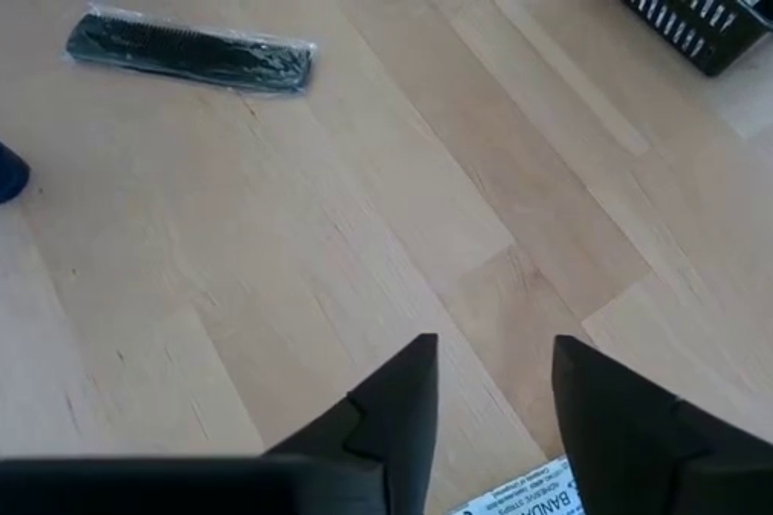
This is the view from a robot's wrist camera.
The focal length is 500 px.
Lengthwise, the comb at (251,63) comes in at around 5.0 inches.
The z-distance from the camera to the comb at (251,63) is 10.4 inches.
